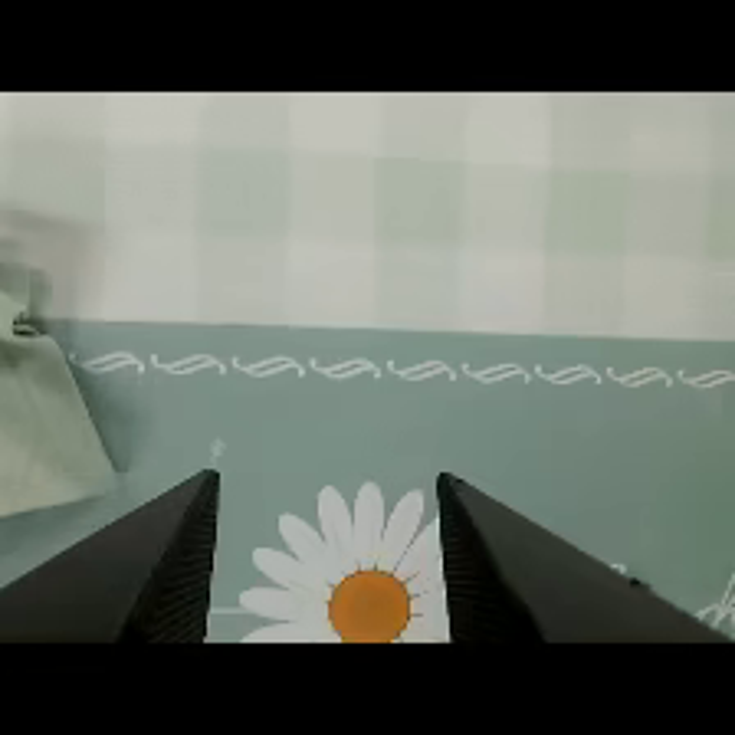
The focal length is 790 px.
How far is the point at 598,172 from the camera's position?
14.60 inches

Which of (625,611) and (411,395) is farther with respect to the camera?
(411,395)

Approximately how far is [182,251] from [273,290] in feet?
0.145

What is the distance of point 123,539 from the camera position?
0.089m

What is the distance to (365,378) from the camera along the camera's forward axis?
1.191ft

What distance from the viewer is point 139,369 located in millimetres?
350

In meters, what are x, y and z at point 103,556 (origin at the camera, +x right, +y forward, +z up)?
(-0.026, 0.084, -0.019)

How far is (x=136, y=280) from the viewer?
1.142 ft

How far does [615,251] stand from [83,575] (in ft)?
1.126

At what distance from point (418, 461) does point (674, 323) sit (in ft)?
0.463

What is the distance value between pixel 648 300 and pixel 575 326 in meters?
0.038

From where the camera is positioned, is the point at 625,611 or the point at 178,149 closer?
the point at 625,611

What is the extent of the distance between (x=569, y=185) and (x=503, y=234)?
3.9cm

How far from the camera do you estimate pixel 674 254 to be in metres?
0.378

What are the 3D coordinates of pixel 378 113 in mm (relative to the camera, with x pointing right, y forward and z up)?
(16, 357, 121)

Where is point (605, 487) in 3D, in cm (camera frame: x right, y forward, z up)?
(12.7, 38.0, -5.2)

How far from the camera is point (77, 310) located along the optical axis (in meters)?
0.346

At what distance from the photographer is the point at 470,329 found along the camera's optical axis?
0.368m

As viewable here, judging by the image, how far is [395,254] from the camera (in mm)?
362

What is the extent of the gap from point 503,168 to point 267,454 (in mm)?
171

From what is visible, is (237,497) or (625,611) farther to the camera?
(237,497)
